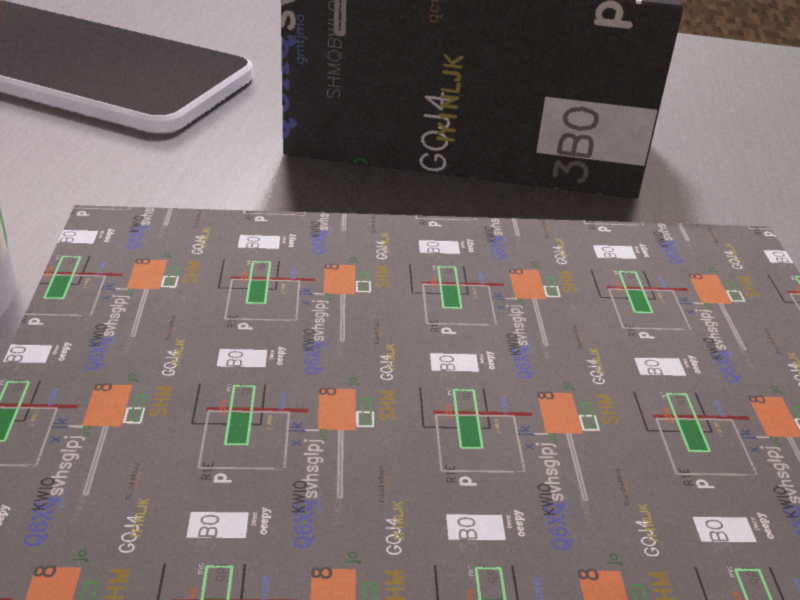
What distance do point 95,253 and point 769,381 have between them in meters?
0.191

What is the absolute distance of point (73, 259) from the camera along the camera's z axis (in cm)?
27.7

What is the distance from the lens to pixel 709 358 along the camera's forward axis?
0.257 meters

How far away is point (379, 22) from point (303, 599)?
8.56 inches

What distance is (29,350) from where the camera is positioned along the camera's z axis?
243 millimetres

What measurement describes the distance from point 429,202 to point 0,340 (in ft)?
0.509

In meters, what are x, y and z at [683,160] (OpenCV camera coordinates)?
(0.116, -0.057, 0.392)

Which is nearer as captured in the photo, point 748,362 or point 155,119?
point 748,362

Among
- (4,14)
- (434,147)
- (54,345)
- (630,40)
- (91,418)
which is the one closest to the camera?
(91,418)

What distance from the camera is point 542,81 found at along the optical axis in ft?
1.122

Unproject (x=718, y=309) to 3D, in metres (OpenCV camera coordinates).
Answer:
(0.092, 0.003, 0.276)

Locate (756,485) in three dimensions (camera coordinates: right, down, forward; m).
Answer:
(0.082, 0.043, 0.220)

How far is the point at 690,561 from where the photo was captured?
0.661ft

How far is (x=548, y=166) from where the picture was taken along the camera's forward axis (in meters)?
0.361

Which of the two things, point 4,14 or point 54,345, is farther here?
point 4,14

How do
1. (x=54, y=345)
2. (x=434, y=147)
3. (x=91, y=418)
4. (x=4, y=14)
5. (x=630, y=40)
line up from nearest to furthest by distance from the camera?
(x=91, y=418) → (x=54, y=345) → (x=630, y=40) → (x=434, y=147) → (x=4, y=14)

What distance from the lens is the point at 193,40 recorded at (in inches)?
18.27

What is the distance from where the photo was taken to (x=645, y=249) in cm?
29.9

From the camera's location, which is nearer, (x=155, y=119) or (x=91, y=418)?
(x=91, y=418)

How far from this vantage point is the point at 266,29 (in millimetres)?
481

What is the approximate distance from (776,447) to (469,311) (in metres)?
0.087

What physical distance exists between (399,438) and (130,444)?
6.2 cm

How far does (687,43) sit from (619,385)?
313 millimetres
